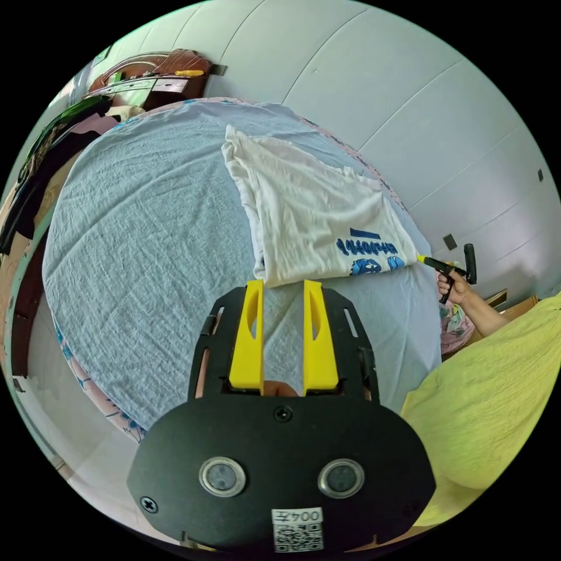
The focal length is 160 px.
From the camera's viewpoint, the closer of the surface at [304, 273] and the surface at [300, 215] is the surface at [304, 273].
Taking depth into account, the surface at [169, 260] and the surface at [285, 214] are 17.0cm apart.
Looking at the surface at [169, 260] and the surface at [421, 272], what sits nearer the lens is the surface at [169, 260].
